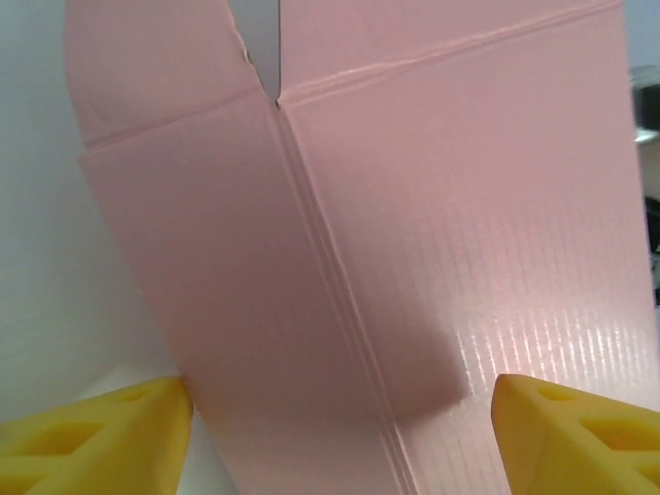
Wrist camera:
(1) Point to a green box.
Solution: I can't answer that: there isn't a green box in the photo.
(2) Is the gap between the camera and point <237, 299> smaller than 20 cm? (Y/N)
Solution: Y.
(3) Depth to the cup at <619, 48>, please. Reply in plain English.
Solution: I don't see the cup anywhere in the frame.
